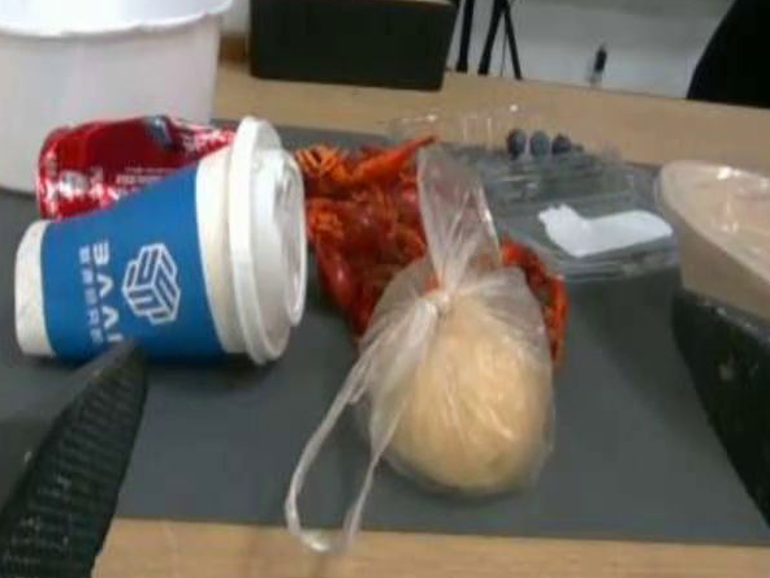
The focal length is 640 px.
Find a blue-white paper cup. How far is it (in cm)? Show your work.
Pixel: (190, 270)
Edge pixels: (22, 240), (305, 240)
Apparent size = 305 − 22 = 283 px
Physical size ≈ 13.4 cm
Depth = focal length × physical size / apparent size = 640 × 13.4 / 283 = 30.3 cm
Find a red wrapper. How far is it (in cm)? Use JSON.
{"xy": [94, 162], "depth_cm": 35.6}
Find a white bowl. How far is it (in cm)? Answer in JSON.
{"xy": [38, 48], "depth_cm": 37.5}
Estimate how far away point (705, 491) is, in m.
0.286
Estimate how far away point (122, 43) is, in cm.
39.5
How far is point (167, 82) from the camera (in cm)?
43.1
